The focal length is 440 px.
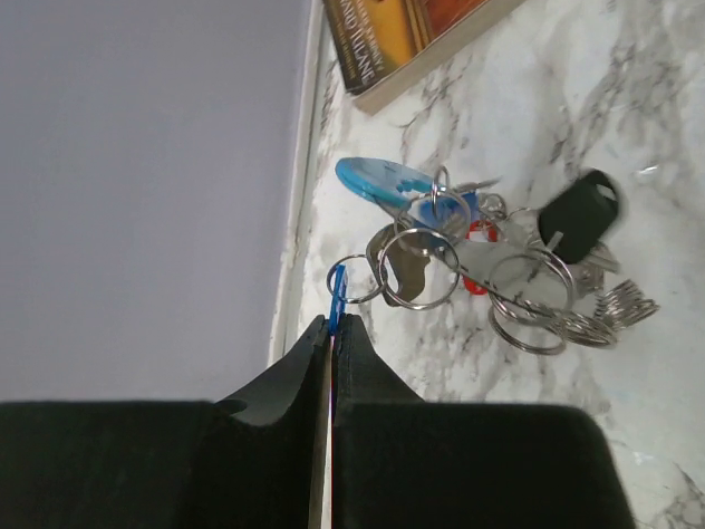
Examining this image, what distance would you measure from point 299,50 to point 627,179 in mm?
297

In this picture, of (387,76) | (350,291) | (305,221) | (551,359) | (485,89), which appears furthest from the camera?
(305,221)

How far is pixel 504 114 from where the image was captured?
0.915 feet

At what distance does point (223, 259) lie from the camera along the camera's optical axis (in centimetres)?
37.3

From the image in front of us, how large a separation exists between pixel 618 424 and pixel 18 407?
0.905ft

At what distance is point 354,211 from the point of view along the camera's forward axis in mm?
355

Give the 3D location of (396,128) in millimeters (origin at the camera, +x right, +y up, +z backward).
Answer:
(33, 102, -331)

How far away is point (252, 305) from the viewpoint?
40.2 cm

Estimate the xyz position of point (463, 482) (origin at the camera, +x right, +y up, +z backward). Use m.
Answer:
(0.008, -0.015, -0.030)

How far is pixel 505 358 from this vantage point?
27.5cm

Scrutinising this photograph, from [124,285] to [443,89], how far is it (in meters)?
0.264

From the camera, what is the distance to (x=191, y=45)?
1.062 ft

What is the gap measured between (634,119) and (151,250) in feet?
1.054

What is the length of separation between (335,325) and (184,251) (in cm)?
24.9

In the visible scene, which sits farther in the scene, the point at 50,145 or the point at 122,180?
the point at 122,180

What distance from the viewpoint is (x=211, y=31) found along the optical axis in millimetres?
334

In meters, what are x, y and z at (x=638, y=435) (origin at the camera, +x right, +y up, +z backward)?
(0.154, -0.092, -0.229)

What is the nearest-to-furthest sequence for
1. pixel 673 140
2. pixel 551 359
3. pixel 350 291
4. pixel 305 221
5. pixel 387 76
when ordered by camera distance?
pixel 673 140 → pixel 551 359 → pixel 387 76 → pixel 350 291 → pixel 305 221

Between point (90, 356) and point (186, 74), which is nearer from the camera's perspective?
point (90, 356)

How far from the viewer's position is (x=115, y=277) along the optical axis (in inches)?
12.03

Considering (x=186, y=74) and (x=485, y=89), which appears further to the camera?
(x=186, y=74)

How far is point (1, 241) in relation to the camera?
253 millimetres

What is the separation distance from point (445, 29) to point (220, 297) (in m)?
0.267
